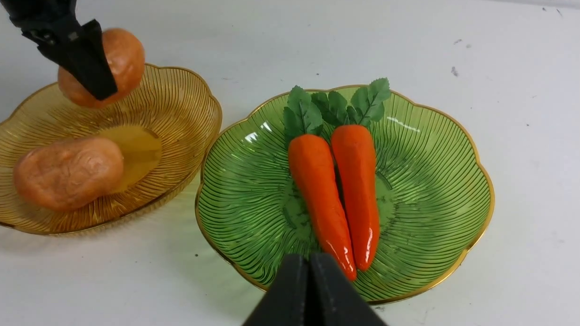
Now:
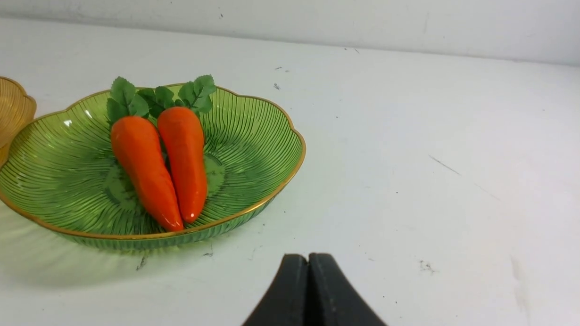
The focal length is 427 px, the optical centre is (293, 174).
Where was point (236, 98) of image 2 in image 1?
[411, 107]
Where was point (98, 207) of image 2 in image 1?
[277, 233]
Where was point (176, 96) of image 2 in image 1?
[349, 103]
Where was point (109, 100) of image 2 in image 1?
[285, 109]
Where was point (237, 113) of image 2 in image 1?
[411, 124]
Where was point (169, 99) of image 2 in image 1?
[343, 107]
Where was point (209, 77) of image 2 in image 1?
[385, 80]
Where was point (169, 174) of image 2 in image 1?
[343, 209]
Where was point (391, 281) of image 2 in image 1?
out of view
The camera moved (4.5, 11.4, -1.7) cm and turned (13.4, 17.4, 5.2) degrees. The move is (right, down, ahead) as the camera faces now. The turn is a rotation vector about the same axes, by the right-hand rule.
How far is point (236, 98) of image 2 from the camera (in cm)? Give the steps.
In image 1: (411, 107)
Lens distortion: small
Without the rotation = (411, 107) rotated by (-13.4, -17.4, -5.2) degrees = (276, 204)
Shift in y = 204 - 98 = 106 px
Pixels from centre = 204 - 174 = 30 px
Depth = (focal length * move down - pixels from centre * move ahead) / shift = (427 * 11.4 - 30 * (-1.7)) / 106 = (4867.8 - (-51)) / 106 = 4918.8 / 106 = 46.4 cm
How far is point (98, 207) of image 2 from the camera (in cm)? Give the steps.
In image 1: (277, 233)
Lens distortion: small
Without the rotation = (277, 233) rotated by (-13.4, -17.4, -5.2) degrees = (147, 356)
Shift in y = 356 - 207 = 149 px
Pixels from centre = 356 - 174 = 182 px
Depth = (focal length * move down - pixels from centre * move ahead) / shift = (427 * 11.4 - 182 * (-1.7)) / 149 = (4867.8 - (-309.4)) / 149 = 5177.2 / 149 = 34.7 cm
